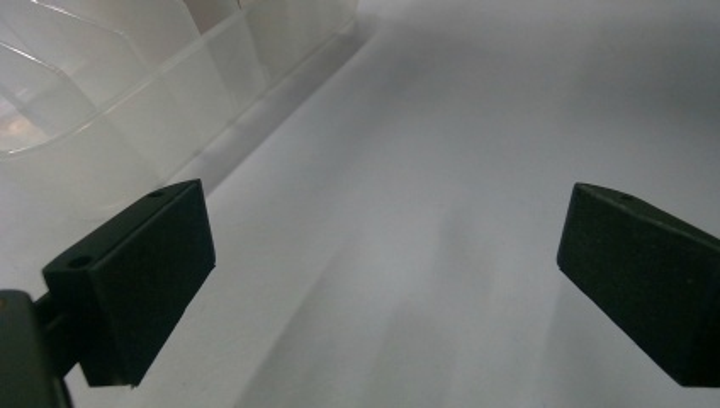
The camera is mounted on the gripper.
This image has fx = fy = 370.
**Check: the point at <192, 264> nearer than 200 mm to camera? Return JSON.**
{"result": true}

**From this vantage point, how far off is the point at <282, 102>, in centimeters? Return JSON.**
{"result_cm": 20.6}

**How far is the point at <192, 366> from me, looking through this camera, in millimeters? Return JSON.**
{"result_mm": 125}

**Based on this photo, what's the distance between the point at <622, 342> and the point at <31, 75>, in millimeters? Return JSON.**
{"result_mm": 275}

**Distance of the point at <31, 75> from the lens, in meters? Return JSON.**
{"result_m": 0.177}

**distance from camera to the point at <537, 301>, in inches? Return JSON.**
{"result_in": 5.2}

